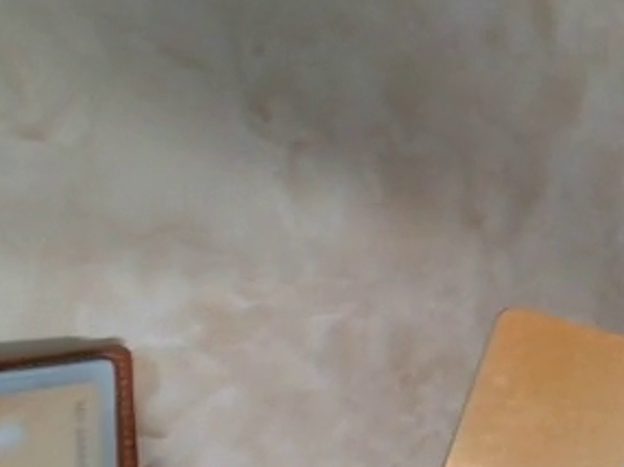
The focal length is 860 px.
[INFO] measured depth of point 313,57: 318 millimeters
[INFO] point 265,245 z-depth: 299 millimeters
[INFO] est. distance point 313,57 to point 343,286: 85 millimeters
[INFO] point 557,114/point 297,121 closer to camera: point 297,121
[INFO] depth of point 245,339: 292 millimeters
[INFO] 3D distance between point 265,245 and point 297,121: 47 millimeters
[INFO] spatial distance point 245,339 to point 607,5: 352 millimeters
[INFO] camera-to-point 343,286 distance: 333 millimeters
